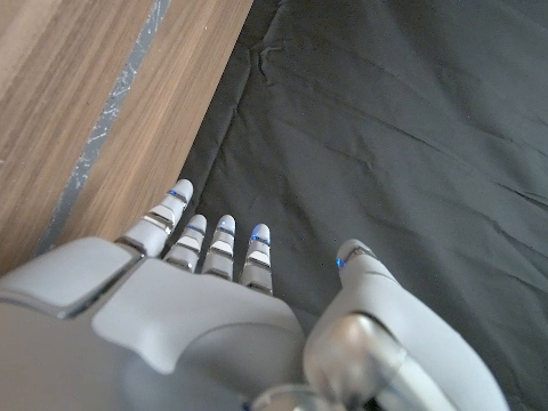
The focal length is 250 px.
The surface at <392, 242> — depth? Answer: 0.508 metres from the camera.
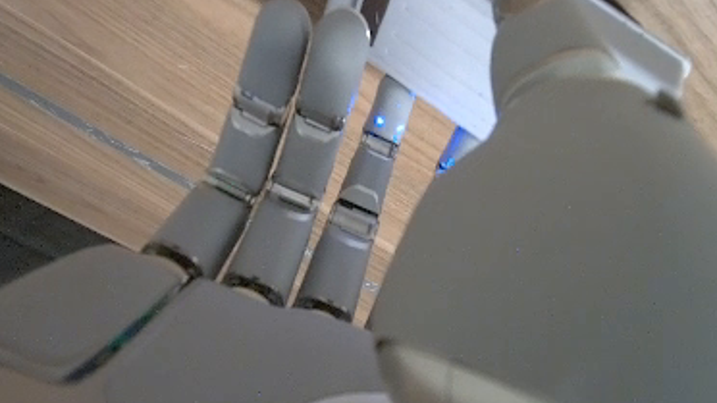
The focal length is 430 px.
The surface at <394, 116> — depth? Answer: 0.149 metres from the camera.
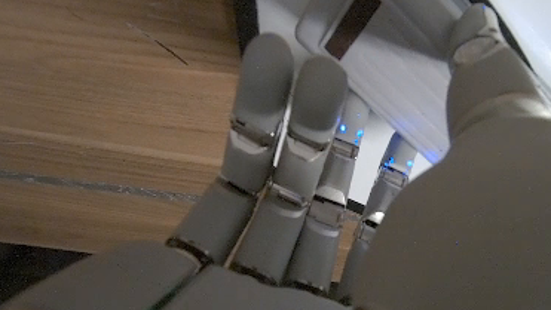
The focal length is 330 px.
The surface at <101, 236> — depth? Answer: 0.557 metres from the camera.
